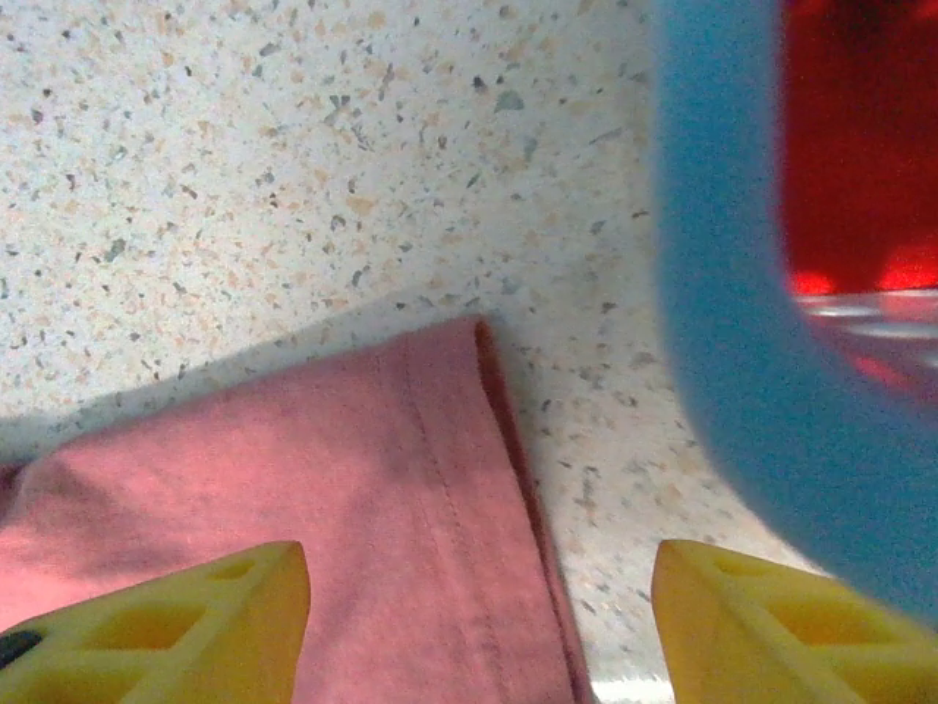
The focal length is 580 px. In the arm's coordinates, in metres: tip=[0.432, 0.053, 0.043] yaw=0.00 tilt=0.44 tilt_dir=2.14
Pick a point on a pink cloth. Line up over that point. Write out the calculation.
Pink cloth: at (378, 458)
Spot straight below the gripper: (504, 524)
Gap right in the image ≈ -0.026 m
Gap up in the image ≈ 0.012 m
Image right, in the arm's axes = (cos(yaw), sin(yaw)) = (cos(0.00), sin(0.00)) = (1.000, 0.000)
Image up, in the arm's axes = (-sin(yaw), cos(yaw)) = (0.000, 1.000)
Move = gap right × image right + gap up × image up = -0.026 × (1.000, 0.000) + 0.012 × (0.000, 1.000) = (-0.026, 0.012) m
New position = tip + move = (0.432, 0.053) + (-0.026, 0.012) = (0.406, 0.065) m
Distance to move = √((-0.026)² + 0.012²) = 0.029 m
Lined up before the move (within 0.02 m)? 0.029 ≥ 0.02, so no
